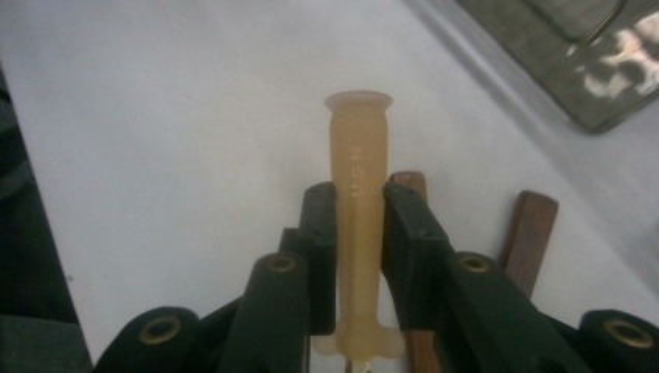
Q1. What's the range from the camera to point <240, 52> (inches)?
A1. 7.6 in

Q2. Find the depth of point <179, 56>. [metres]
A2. 0.195 m

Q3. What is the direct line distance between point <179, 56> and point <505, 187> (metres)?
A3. 0.190 m

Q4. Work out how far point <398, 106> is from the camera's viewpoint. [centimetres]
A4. 17.8 cm

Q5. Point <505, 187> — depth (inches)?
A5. 6.3 in

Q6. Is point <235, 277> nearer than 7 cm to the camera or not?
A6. No

